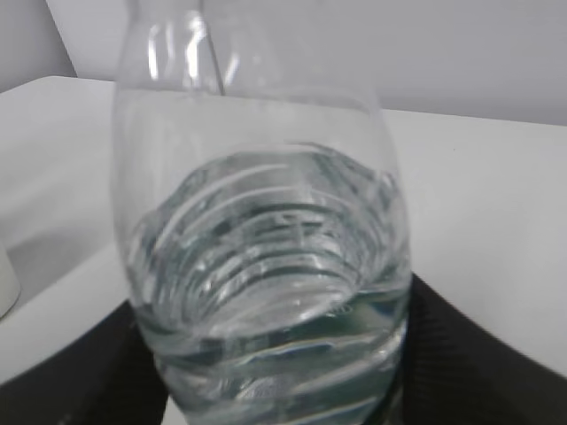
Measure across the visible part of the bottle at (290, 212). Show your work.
Real span ≈ 20.0 cm
Opposite edges: (114, 212), (405, 212)
Span in pixels = 405 − 114 = 291 px
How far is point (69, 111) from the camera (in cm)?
52.9
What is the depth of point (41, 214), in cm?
33.1
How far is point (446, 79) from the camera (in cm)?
35.0
